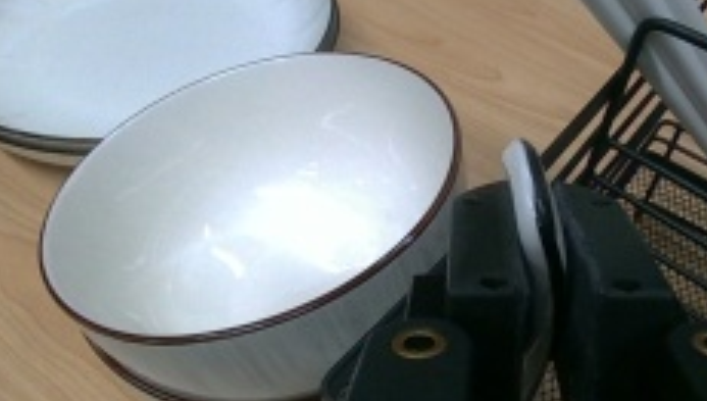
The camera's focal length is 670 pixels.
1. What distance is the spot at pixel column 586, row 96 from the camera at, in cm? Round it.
Roughly 34 cm
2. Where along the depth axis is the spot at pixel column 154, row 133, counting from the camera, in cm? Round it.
Roughly 22 cm
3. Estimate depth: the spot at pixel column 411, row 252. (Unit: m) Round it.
Roughly 0.15 m
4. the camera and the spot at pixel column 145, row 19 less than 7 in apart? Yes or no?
No
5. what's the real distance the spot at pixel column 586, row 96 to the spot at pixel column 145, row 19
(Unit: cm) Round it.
Roughly 23 cm
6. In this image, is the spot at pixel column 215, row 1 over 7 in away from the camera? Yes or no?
Yes
